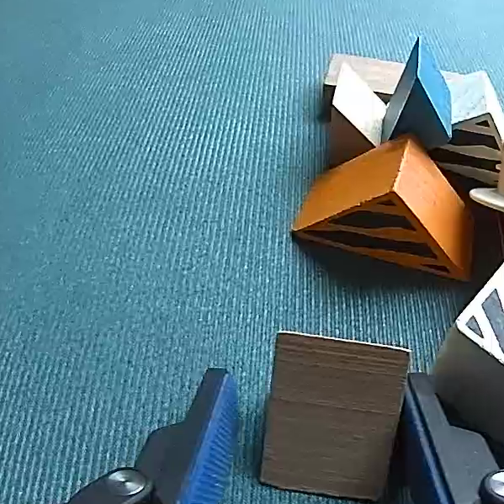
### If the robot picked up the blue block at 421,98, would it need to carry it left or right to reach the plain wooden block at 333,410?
Left

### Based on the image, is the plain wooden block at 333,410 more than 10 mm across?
Yes

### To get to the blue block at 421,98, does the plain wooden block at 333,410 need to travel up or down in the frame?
Up

